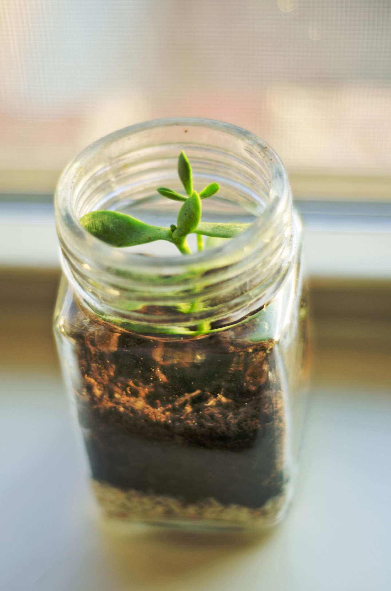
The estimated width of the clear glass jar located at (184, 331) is 2.0 inches.
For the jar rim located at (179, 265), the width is 1.7 inches.
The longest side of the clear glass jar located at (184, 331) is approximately 3.3 inches.
